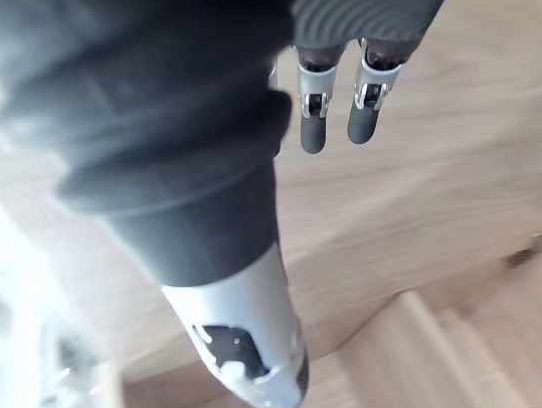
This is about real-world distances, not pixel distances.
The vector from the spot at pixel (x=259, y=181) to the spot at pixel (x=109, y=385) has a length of 362 mm.
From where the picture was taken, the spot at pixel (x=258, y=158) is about 69 mm away.
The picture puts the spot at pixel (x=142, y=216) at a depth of 62 mm.
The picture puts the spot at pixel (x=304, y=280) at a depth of 347 mm.
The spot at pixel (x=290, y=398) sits 106 mm from the camera.
